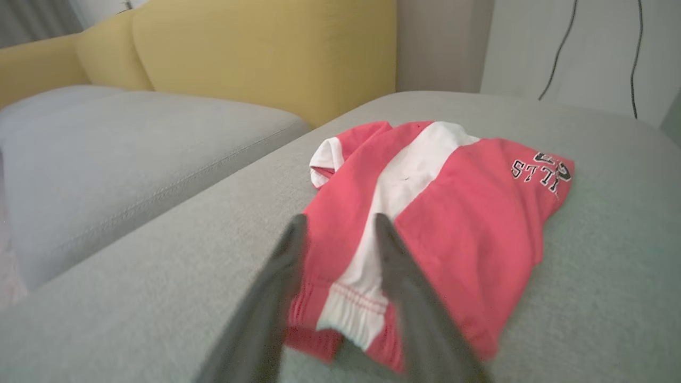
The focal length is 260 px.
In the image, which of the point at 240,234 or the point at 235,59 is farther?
the point at 235,59

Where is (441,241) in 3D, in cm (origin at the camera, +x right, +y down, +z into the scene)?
(6.0, 2.3, 15.4)

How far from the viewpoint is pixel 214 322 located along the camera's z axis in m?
0.172

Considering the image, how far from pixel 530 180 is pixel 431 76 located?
2.131 feet

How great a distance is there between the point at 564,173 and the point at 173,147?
62.8cm

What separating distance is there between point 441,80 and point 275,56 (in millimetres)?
462

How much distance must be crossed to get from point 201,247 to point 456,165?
0.758 feet

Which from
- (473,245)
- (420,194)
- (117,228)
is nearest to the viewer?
(473,245)

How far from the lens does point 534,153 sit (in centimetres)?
23.8

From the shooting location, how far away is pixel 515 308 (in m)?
0.151

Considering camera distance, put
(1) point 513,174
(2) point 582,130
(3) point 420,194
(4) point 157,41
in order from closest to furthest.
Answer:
1. (3) point 420,194
2. (1) point 513,174
3. (2) point 582,130
4. (4) point 157,41

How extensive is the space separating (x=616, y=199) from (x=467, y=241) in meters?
0.170

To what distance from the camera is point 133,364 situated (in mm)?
158

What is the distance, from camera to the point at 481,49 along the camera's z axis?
2.287ft

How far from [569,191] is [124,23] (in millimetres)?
1722

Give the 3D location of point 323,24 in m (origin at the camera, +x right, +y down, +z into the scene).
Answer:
(-0.035, -0.372, 0.532)

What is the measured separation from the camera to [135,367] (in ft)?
0.512

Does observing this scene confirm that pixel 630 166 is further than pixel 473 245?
Yes

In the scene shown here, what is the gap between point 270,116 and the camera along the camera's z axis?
64.1 cm

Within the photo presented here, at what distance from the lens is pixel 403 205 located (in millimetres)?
169

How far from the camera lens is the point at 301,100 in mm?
664

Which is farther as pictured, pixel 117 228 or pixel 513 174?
pixel 117 228

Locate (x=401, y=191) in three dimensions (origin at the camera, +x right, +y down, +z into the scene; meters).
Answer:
(0.042, -0.008, 0.178)
